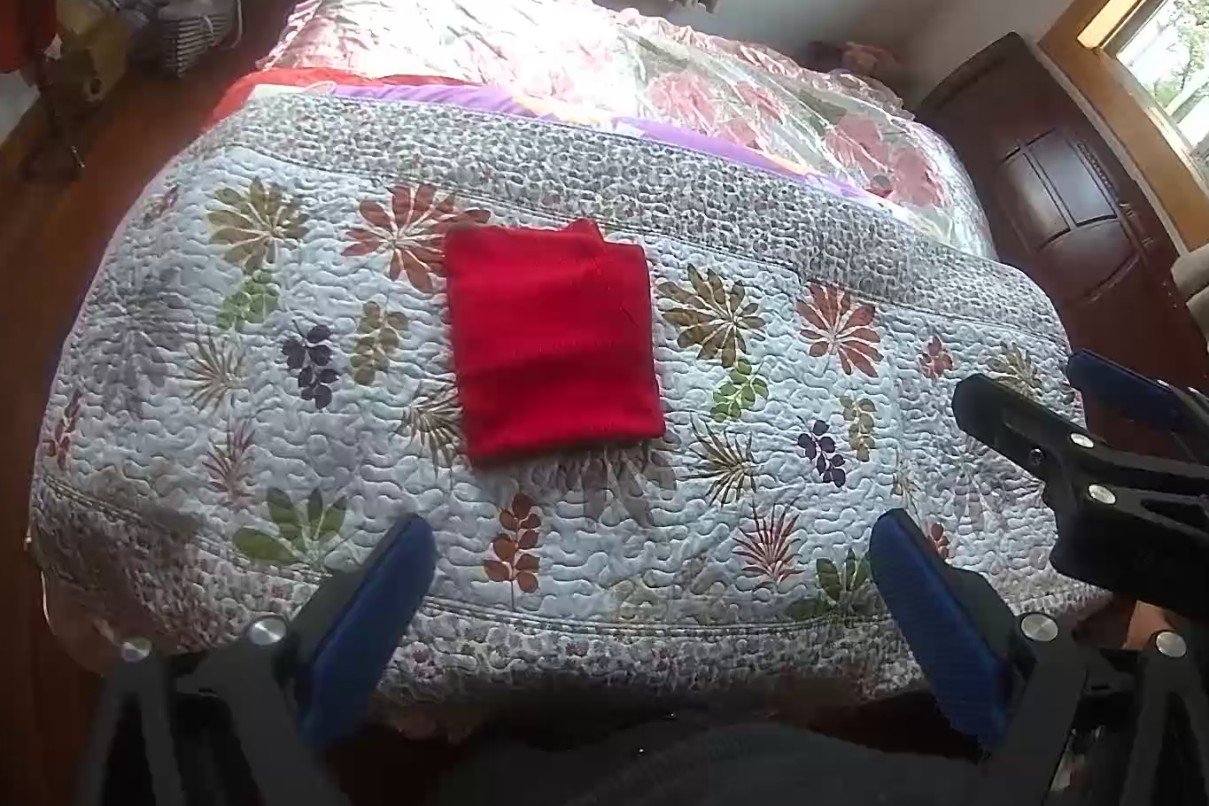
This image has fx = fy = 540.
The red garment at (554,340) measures 223 mm across.
